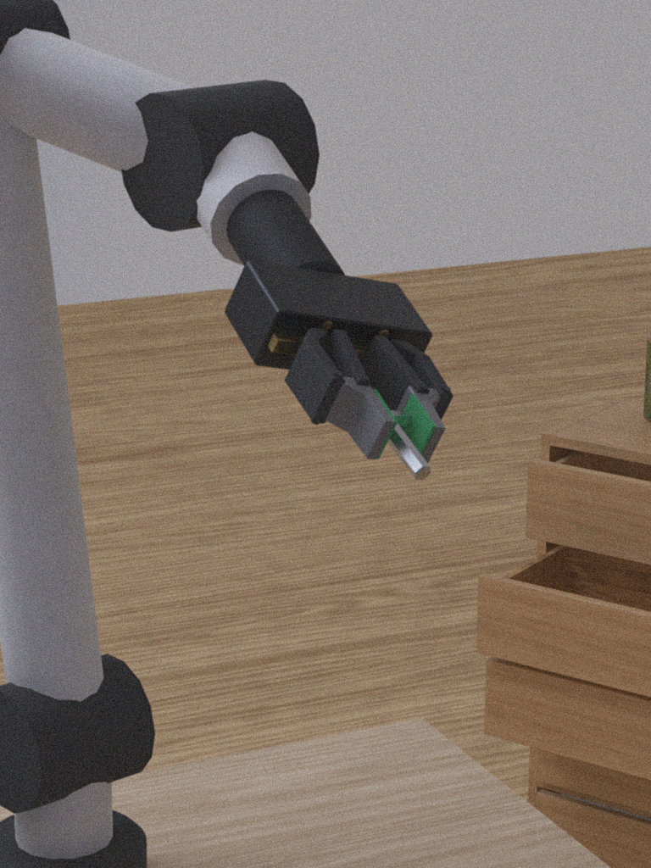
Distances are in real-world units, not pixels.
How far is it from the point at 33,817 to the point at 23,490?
0.205 meters

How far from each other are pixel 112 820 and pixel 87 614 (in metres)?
0.139

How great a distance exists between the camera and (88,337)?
5.763m

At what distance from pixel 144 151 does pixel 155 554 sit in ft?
9.707

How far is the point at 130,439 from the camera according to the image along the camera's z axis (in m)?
4.952

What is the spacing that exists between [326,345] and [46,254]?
0.859 ft

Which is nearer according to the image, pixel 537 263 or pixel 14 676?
pixel 14 676

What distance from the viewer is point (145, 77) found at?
135.3 centimetres

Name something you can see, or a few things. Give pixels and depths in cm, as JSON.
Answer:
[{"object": "hex key", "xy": [408, 447], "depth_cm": 115.4}]

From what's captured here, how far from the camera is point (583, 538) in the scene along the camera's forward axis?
9.440 feet

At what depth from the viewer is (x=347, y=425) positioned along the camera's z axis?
46.21 inches

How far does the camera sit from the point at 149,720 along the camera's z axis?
1.452 m

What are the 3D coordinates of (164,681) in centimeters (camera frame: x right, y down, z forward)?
(-25.2, 38.7, 370.7)

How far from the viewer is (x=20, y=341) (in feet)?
4.557

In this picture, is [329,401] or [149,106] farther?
[149,106]

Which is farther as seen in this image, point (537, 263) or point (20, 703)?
point (537, 263)

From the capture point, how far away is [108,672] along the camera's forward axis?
1.454 metres

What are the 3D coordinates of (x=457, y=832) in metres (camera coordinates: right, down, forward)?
(0.087, 0.263, 1.565)
